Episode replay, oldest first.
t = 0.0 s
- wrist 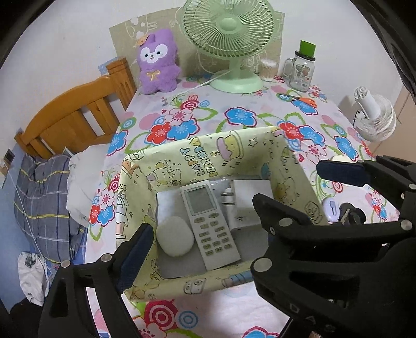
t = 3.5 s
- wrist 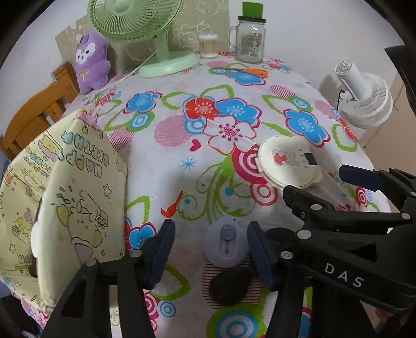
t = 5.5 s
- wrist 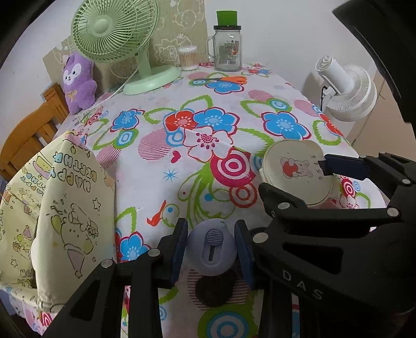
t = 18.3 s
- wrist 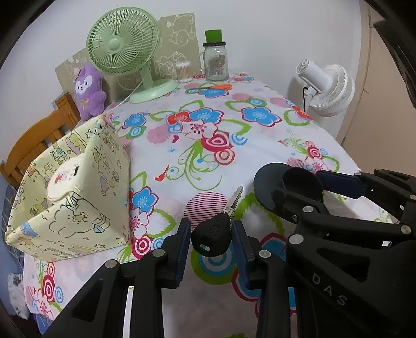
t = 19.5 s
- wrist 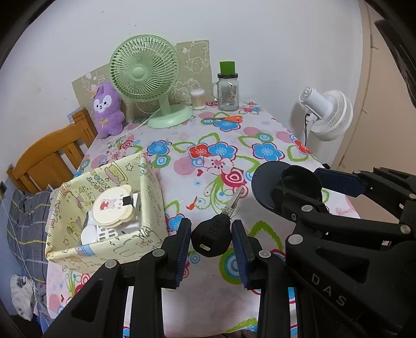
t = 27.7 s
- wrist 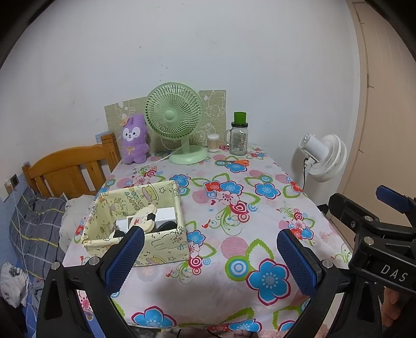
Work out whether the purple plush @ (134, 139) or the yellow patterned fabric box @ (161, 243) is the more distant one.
the purple plush

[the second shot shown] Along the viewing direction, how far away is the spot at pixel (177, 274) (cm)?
12.0 cm

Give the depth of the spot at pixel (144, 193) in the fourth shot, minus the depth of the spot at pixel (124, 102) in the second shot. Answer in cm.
-5.7 cm

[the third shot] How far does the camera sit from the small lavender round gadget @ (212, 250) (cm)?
10.7 cm

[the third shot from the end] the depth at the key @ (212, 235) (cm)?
11.6 cm

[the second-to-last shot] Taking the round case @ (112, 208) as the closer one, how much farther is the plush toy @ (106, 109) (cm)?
25.4 cm

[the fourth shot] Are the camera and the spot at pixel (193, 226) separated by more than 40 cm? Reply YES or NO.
NO

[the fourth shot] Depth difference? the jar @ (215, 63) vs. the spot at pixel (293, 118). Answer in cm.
11.8 cm

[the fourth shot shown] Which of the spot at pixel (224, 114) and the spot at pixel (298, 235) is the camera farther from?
the spot at pixel (224, 114)

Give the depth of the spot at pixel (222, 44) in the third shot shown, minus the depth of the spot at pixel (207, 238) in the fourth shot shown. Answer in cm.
18.0 cm

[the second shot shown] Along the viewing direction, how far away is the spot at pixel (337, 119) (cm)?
21.5 cm

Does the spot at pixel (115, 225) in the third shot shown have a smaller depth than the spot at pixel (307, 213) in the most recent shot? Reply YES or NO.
YES

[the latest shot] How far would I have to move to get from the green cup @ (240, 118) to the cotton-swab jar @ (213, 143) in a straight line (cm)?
17.2 cm

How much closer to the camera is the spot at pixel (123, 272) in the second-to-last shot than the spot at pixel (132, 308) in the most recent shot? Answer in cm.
12.6 cm

